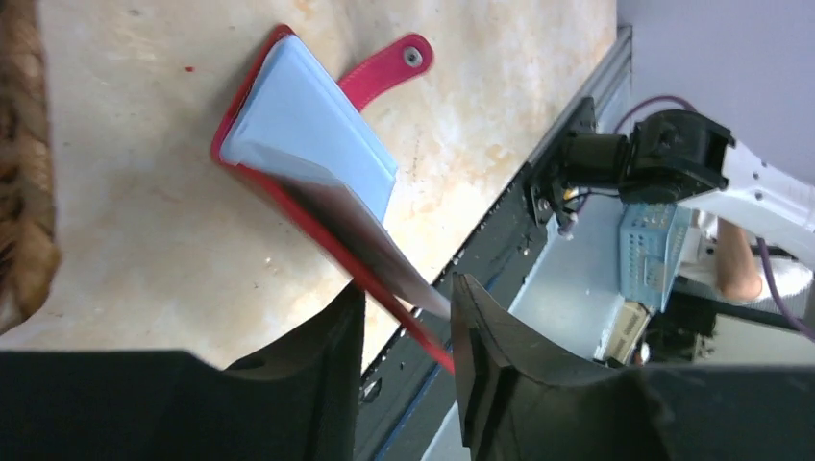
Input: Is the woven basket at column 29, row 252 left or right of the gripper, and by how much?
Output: Maybe 70 mm left.
